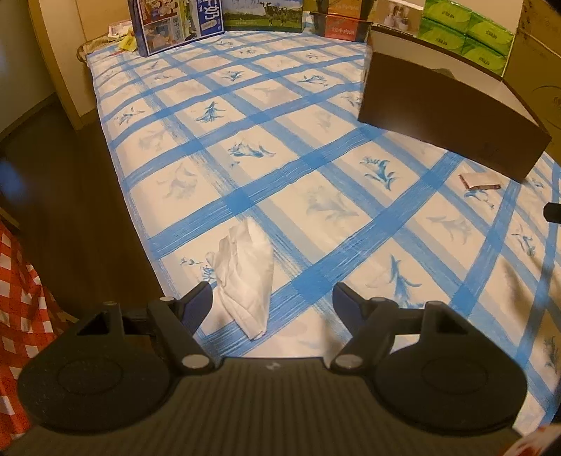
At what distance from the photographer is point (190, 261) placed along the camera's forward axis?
9.03 inches

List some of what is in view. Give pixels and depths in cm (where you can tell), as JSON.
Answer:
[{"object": "dark floor", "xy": [67, 196], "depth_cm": 100.9}, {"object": "red-checked cloth", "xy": [18, 281]}, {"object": "crumpled white cloth", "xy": [247, 275], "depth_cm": 20.2}]

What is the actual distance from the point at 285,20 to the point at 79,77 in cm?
120.7

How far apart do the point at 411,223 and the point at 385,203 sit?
0.037 meters

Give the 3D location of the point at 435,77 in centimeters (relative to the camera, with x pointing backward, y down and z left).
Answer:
(-25.9, -19.3, -21.6)

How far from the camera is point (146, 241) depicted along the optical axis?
24.1 centimetres

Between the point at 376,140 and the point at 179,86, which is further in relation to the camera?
the point at 179,86

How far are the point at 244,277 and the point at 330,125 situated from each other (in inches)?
10.31

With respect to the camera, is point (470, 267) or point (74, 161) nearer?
point (470, 267)

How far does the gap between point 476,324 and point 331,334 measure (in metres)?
0.156

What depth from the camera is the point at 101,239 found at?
0.882m

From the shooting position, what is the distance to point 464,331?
0.214 feet

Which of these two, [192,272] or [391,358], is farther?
[192,272]

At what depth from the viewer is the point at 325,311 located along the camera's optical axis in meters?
0.204

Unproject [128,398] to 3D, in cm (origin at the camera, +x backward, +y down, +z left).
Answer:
(-4.1, 3.9, 3.2)

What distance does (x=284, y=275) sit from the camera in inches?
8.78

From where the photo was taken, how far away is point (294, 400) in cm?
4.7

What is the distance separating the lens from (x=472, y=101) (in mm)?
256
